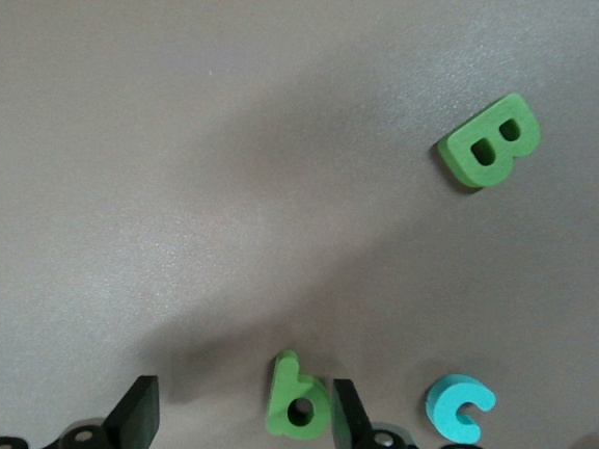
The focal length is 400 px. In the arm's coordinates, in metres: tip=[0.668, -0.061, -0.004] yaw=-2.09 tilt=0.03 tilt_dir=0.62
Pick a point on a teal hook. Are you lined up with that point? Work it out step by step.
Teal hook: pixel (459, 406)
Spot straight below the gripper: (244, 405)
Error right in the image ≈ 0.087 m
Error up in the image ≈ -0.002 m
Image right, in the arm's axes = (cos(yaw), sin(yaw)) = (cos(-2.09), sin(-2.09)) = (-0.496, -0.868)
Image up, in the arm's axes = (-sin(yaw), cos(yaw)) = (0.868, -0.496)
Move = error right * image right + error up * image up = 0.087 * (-0.496, -0.868) + (-0.002) * (0.868, -0.496) = (-0.045, -0.075) m
Target = tip + move = (0.668, -0.061) + (-0.045, -0.075) = (0.623, -0.136) m
Length of the move = sqrt((-0.045)^2 + (-0.075)^2) = 0.087 m
Lined up (within 0.02 m)? 0.087 >= 0.02, so no
